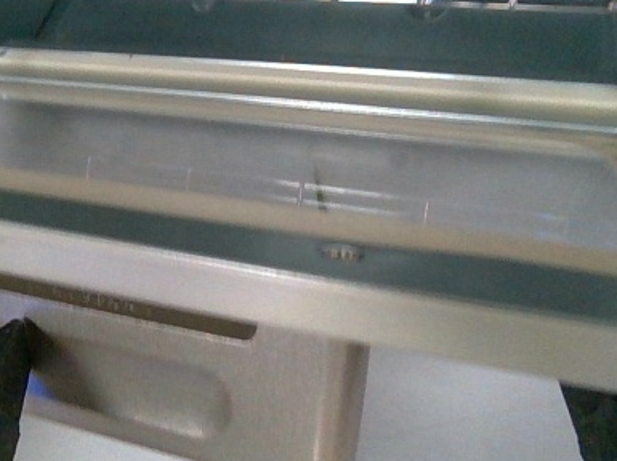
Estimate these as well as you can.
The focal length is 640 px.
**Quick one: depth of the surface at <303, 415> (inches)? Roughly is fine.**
3 inches

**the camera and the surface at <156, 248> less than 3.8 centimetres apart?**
No

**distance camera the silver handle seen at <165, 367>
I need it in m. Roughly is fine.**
0.09 metres

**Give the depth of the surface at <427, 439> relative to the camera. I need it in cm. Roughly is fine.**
21 centimetres

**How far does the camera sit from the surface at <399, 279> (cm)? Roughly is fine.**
7 centimetres

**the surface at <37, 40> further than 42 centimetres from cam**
No

